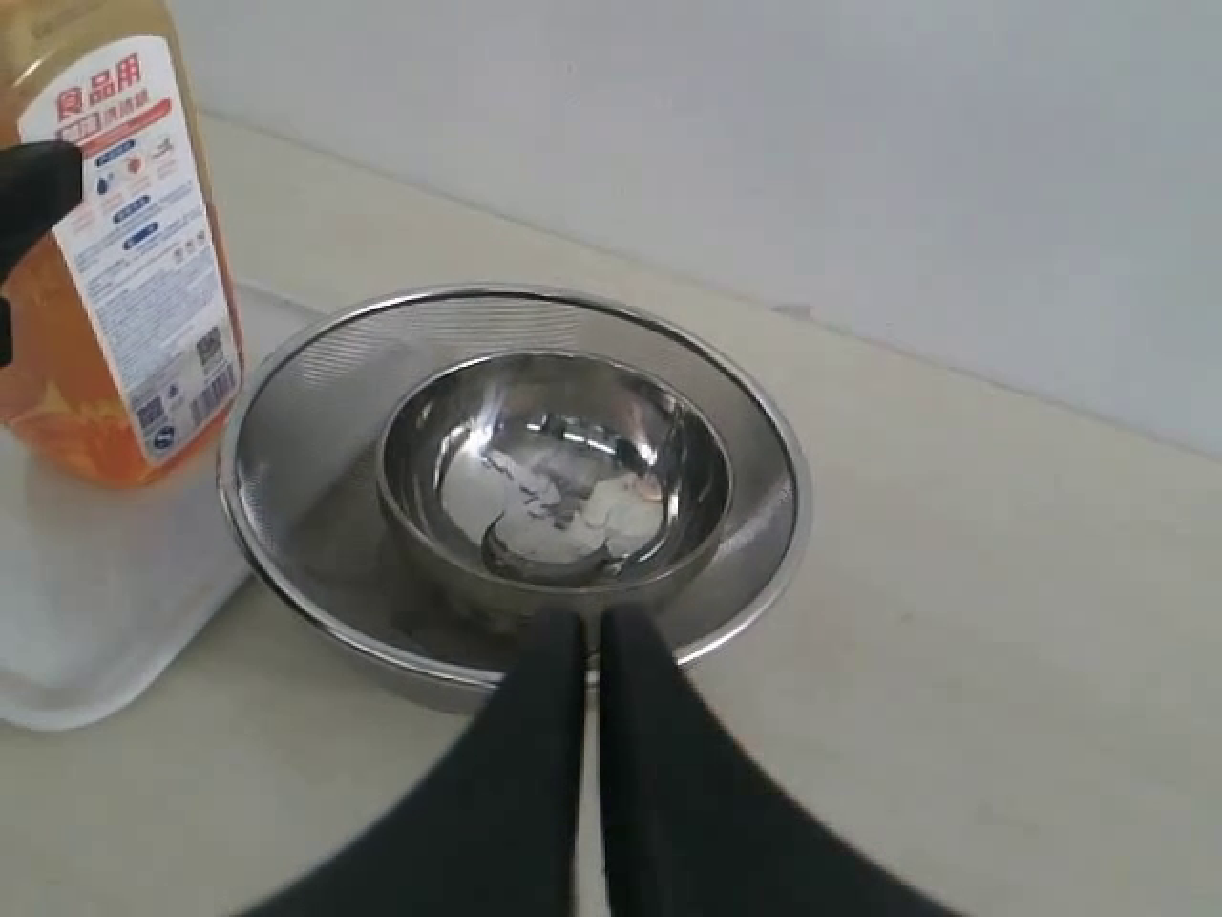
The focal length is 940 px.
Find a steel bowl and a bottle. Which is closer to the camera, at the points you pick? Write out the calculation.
Steel bowl: at (554, 478), depth ≈ 41.8 cm
Bottle: at (121, 377), depth ≈ 37.9 cm
Depths: 37.9 < 41.8
Answer: bottle
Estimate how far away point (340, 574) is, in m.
0.370
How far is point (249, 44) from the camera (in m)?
0.648
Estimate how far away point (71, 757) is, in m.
0.329
